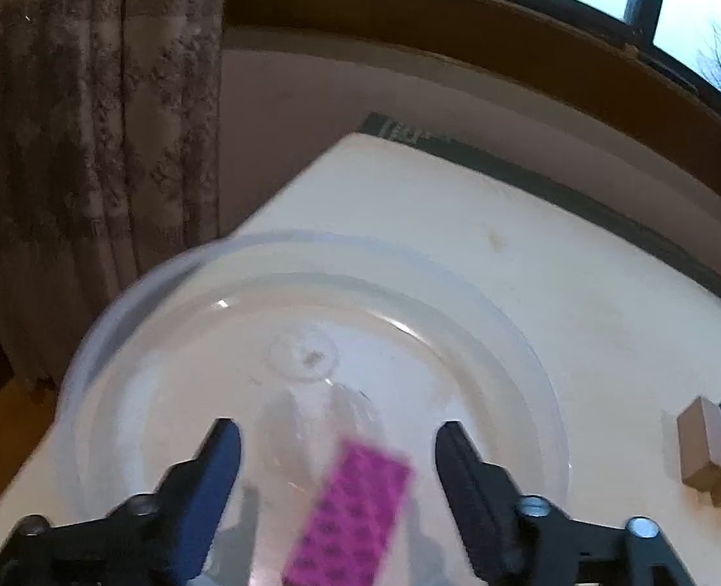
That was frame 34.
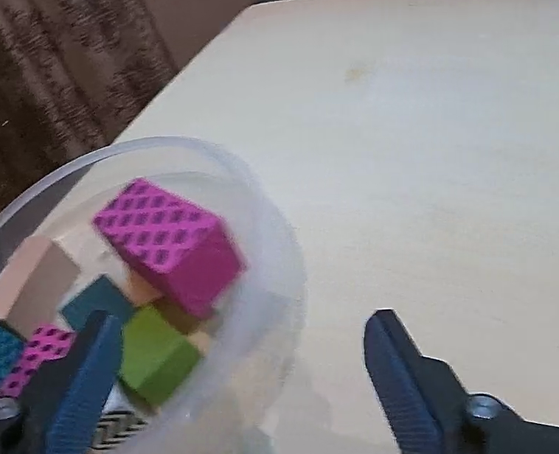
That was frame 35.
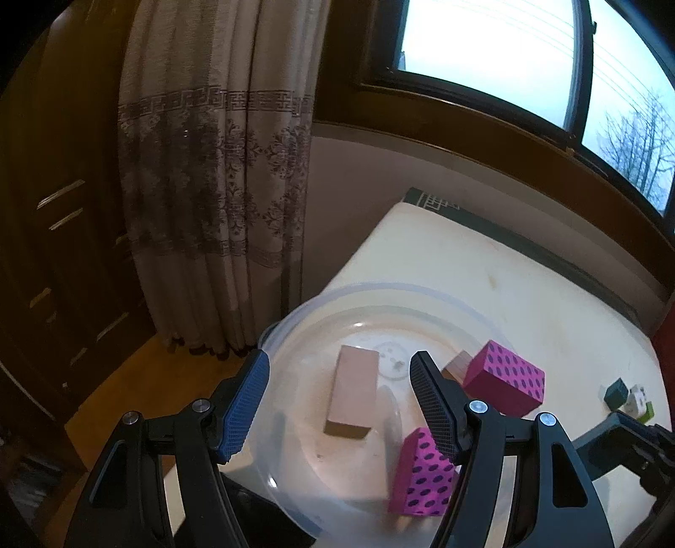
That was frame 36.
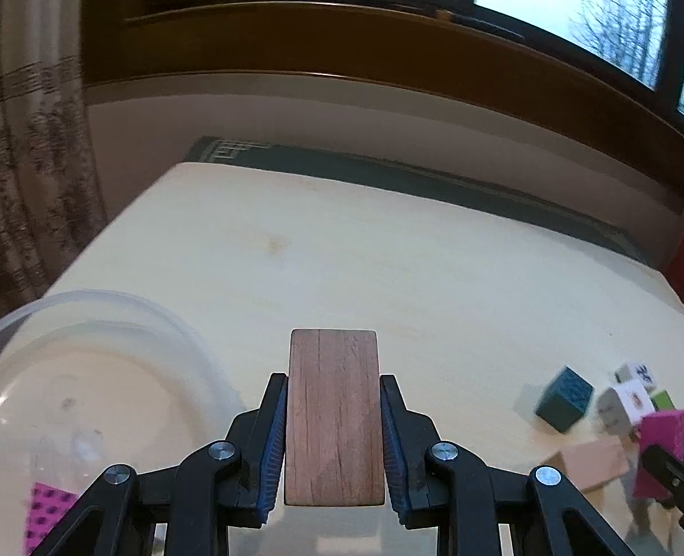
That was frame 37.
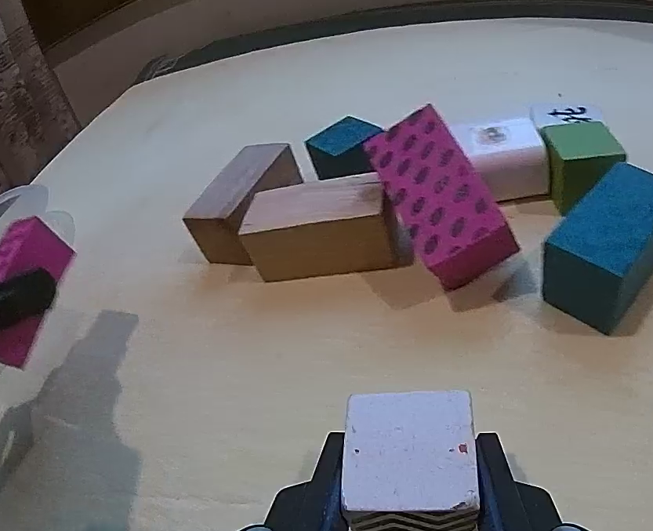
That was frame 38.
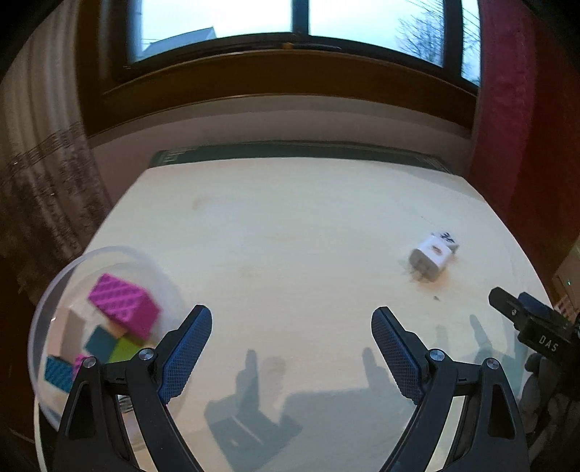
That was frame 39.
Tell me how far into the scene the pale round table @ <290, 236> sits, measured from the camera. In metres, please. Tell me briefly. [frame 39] The depth is 0.265 metres.
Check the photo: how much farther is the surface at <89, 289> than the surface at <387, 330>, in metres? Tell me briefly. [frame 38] Roughly 0.082 metres farther from the camera.
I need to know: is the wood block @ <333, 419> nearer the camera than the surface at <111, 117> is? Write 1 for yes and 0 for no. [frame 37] 1
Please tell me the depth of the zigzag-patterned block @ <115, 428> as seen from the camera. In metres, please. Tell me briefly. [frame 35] Maybe 0.160 metres.
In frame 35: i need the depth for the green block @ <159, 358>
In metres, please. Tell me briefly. Roughly 0.165 metres.
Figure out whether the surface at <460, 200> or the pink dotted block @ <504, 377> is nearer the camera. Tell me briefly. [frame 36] I'd say the pink dotted block @ <504, 377>.
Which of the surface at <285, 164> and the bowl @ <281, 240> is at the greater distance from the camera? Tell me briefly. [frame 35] The surface at <285, 164> is deeper.
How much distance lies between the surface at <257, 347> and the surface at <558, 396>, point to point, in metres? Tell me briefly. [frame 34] It's about 0.180 metres.
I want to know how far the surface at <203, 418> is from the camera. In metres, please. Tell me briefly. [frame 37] Approximately 0.176 metres.
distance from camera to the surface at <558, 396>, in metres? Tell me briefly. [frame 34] It's about 0.218 metres away.
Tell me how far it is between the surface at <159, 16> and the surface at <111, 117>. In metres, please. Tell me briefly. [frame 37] Just about 0.212 metres.
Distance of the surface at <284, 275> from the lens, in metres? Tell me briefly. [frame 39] 0.226 metres from the camera.
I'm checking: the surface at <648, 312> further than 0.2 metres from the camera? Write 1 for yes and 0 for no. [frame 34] 1
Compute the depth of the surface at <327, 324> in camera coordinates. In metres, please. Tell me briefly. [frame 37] Depth: 0.244 metres.
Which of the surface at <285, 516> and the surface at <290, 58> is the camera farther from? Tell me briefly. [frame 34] The farther one is the surface at <290, 58>.
